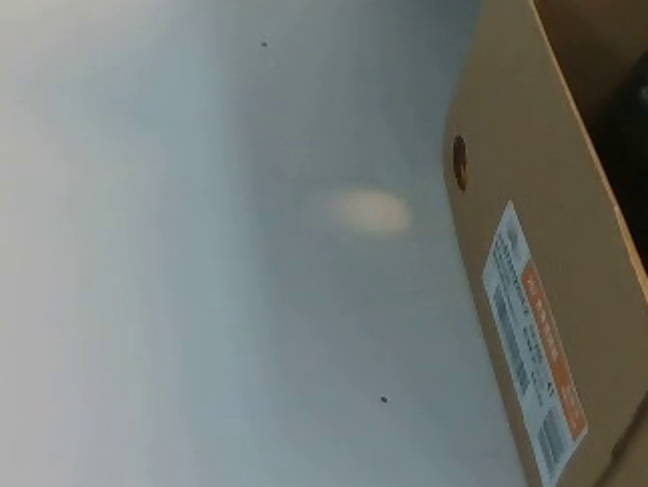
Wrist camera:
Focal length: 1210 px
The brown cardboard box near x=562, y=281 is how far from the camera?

43.3 centimeters, roughly.

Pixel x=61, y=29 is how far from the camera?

60.6 centimeters, roughly.

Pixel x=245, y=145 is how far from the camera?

57.2 centimeters, roughly.

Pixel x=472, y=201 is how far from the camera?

52.7 centimeters, roughly.

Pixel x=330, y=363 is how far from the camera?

49.7 centimeters, roughly.

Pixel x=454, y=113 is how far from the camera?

55.3 centimeters, roughly.

